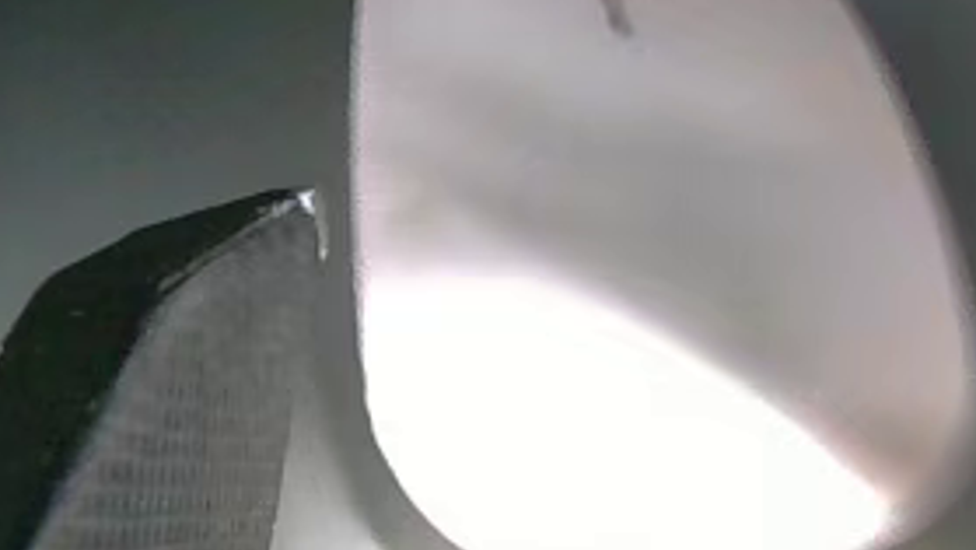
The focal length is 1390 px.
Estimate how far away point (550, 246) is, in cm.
12.2
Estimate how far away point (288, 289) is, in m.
0.094
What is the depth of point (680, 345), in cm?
11.7
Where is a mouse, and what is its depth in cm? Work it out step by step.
Position in the image: (645, 239)
Edges: (355, 269), (948, 223)
Span in pixels = sqrt((948 - 355)**2 + (269 - 223)**2) = 595 px
True span ~ 5.6 cm
Depth = focal length * true span / span in pixels = 1390 * 5.6 / 595 = 13.1 cm
